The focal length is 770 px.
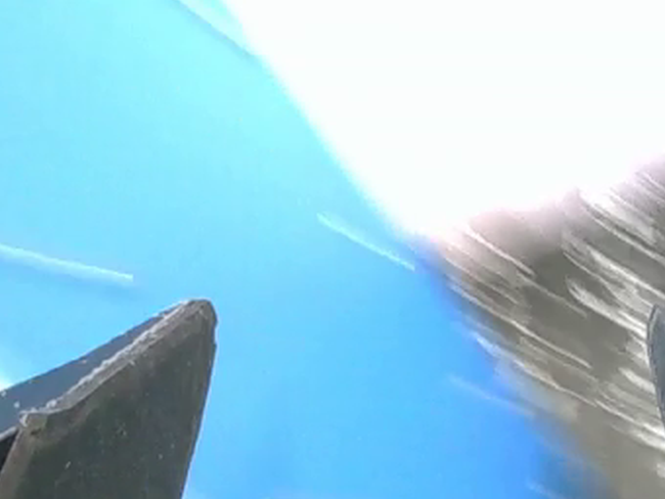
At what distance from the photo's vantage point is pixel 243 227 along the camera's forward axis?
258 millimetres

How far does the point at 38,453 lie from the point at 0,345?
0.336 ft

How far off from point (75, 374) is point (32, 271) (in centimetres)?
9.3

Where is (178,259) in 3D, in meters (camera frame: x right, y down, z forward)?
(-0.044, 0.003, 0.232)

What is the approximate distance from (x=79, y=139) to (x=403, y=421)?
0.164m

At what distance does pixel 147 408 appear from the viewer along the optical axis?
0.122 meters

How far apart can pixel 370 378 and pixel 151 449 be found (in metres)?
0.177

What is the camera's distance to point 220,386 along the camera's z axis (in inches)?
9.29

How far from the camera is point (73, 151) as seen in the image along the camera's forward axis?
212 millimetres

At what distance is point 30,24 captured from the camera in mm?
214

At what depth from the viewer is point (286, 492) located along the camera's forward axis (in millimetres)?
249

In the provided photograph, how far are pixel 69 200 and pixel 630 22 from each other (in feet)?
1.424

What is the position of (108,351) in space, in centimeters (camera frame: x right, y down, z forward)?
(-3.3, 1.5, 12.0)

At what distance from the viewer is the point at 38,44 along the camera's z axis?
214mm

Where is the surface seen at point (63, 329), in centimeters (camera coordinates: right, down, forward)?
(-6.5, 1.9, 19.7)

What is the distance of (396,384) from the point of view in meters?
0.308

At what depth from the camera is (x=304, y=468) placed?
0.257 meters
